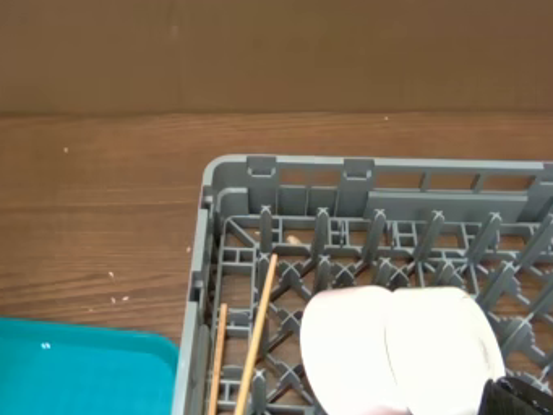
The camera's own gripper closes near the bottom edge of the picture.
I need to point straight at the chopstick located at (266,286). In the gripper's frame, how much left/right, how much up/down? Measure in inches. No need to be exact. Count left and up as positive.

(-1, -7)

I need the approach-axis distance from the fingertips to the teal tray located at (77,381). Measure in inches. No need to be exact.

12

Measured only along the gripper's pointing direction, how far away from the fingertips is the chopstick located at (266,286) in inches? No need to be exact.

12

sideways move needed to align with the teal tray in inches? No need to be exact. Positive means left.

+6

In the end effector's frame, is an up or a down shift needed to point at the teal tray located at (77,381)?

down

